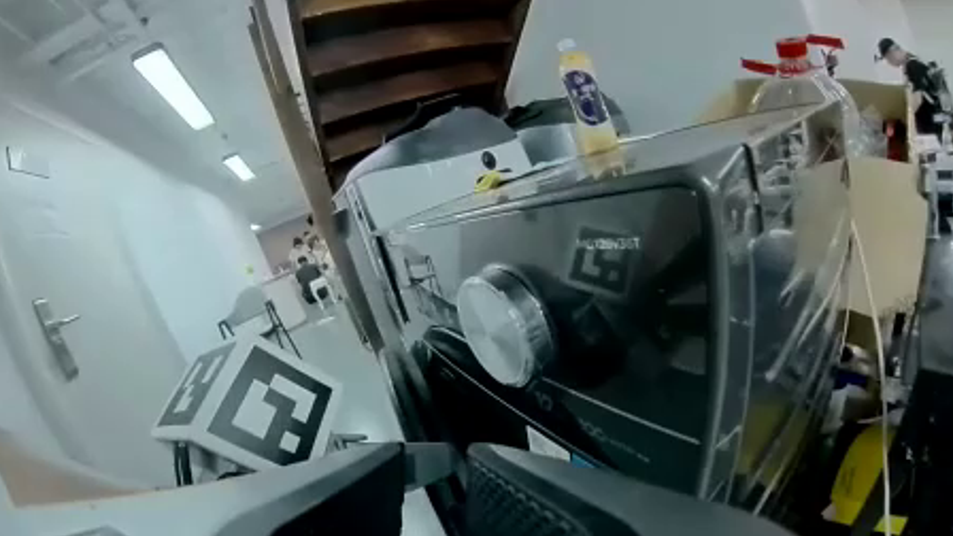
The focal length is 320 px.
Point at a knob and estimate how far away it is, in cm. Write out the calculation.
Location: (505, 324)
Edges: (475, 275), (539, 375)
Size in the image = √((539 − 475)² + (375 − 275)²) = 119 px
Actual size ≈ 5.6 cm
Depth = focal length × actual size / size in the image = 320 × 5.6 / 119 = 15.1 cm
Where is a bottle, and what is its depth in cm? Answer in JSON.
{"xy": [581, 101], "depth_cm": 47.7}
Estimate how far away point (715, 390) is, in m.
0.078
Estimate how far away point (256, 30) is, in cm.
136.7
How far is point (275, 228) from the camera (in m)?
3.962
